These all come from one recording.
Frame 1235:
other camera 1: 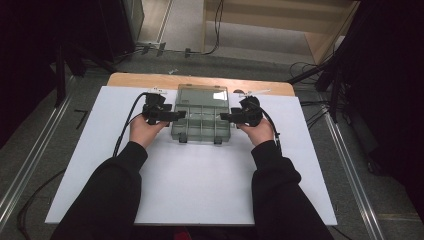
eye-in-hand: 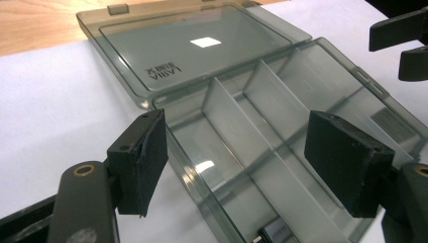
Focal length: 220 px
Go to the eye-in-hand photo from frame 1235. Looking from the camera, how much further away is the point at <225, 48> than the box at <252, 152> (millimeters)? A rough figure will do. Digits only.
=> 88
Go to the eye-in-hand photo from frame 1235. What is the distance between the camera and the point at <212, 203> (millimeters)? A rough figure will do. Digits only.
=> 110
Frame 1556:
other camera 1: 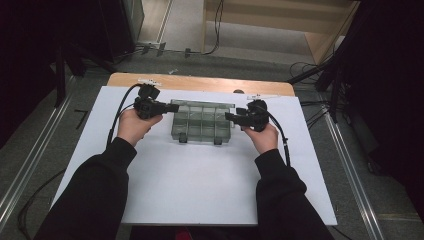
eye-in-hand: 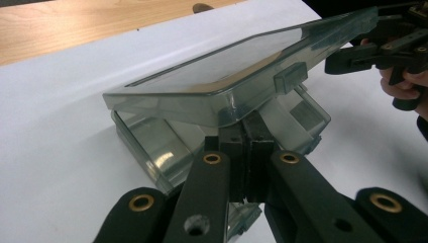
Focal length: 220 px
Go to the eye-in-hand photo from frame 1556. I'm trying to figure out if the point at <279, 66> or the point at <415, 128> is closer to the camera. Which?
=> point at <279, 66>
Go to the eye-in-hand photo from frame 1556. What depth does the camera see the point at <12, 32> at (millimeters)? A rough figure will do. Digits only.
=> 238
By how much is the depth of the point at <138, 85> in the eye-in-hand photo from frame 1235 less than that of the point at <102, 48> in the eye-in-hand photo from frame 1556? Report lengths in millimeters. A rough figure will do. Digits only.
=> 82
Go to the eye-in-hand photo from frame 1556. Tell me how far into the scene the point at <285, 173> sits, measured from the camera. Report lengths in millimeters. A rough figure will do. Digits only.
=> 65
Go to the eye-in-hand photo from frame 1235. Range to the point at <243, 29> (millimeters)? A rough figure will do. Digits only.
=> 265
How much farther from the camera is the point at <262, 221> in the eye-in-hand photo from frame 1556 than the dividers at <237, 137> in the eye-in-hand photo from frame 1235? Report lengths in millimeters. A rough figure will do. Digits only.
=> 49
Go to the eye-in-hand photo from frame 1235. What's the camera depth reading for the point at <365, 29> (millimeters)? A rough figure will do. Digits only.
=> 355
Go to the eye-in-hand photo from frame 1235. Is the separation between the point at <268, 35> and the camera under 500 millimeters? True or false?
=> true
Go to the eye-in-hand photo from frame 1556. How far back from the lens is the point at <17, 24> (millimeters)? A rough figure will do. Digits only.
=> 245
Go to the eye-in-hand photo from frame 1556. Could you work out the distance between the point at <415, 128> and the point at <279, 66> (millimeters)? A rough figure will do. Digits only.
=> 431
